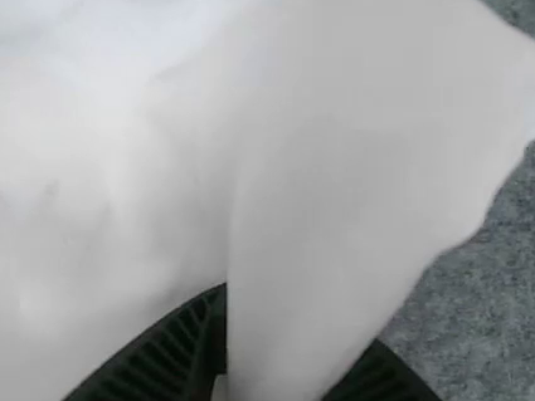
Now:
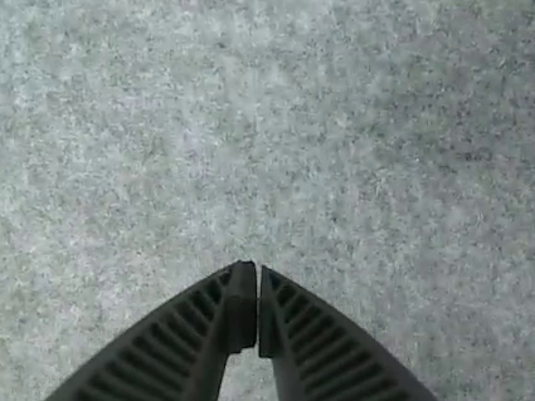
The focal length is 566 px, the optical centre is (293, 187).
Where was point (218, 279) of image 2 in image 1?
on the gripper
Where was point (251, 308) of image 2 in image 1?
on the gripper
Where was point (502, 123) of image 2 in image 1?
out of view
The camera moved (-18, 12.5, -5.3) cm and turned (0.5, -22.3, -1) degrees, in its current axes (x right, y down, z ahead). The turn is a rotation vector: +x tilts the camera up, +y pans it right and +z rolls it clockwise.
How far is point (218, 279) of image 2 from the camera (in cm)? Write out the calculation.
Match in image 1: it moves with the camera, so can't triangulate
Depth by eye ~ 12.4 cm
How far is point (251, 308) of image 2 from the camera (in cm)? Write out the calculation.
Match in image 1: it moves with the camera, so can't triangulate
Depth by eye ~ 12.3 cm
